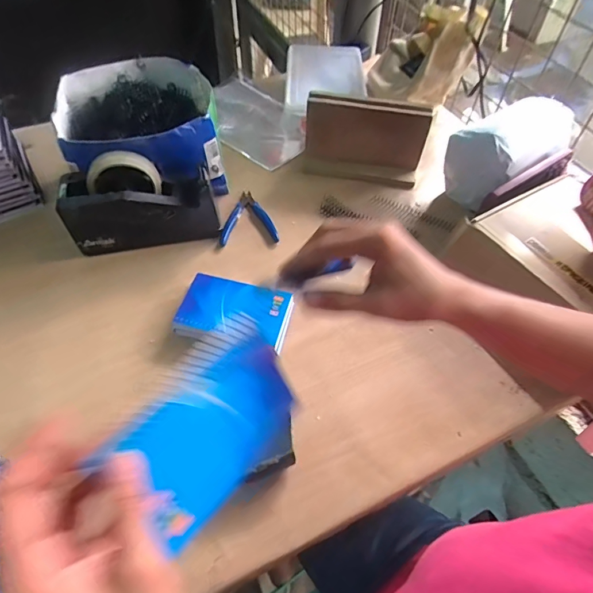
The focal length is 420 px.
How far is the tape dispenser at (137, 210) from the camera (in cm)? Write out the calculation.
Edges: (58, 215), (217, 209)
True span across the line of sight ~ 22.9 cm
Span in pixels = sqrt((217 - 58)**2 + (215 - 209)**2) = 159 px
Depth = focal length * true span / span in pixels = 420 * 22.9 / 159 = 60.5 cm
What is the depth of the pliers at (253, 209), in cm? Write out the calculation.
Edges: (218, 239), (279, 239)
True span across the line of sight ~ 9.7 cm
Span in pixels = 279 - 218 = 61 px
Depth = focal length * true span / span in pixels = 420 * 9.7 / 61 = 66.8 cm
